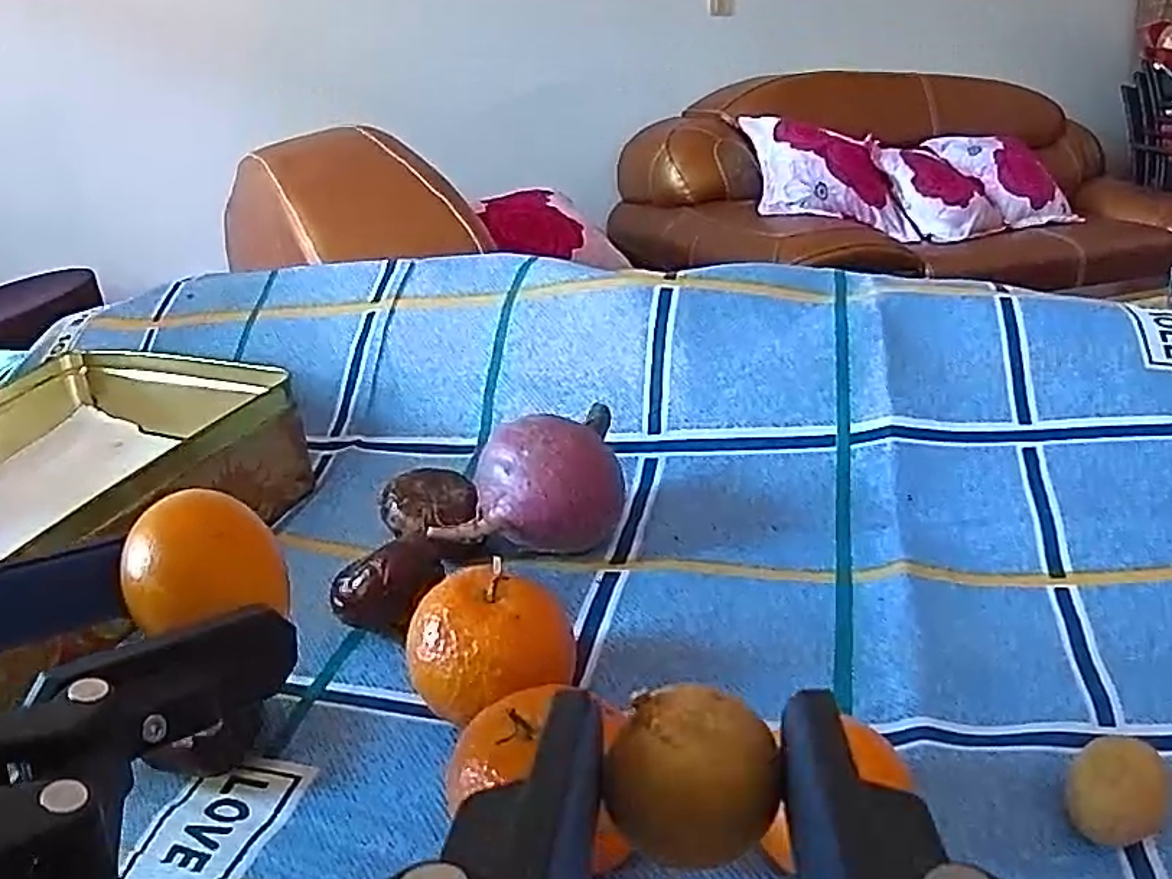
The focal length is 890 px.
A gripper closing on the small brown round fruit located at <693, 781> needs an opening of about 22 mm.
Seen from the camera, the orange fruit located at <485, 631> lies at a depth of 224 mm.
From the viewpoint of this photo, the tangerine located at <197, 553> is 153 mm away.
